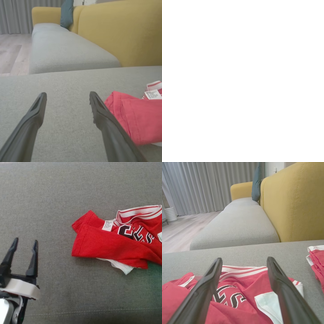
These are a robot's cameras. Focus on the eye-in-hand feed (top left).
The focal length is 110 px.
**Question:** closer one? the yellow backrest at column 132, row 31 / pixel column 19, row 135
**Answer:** Pixel column 19, row 135

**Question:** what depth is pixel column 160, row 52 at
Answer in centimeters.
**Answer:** 69.8 centimeters

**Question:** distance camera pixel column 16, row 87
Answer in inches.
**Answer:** 12.3 inches

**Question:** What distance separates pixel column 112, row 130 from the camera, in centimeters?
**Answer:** 6.9 centimeters

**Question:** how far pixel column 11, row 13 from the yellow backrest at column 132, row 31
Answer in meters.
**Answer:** 3.446 meters

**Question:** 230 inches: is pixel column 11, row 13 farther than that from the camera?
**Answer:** No

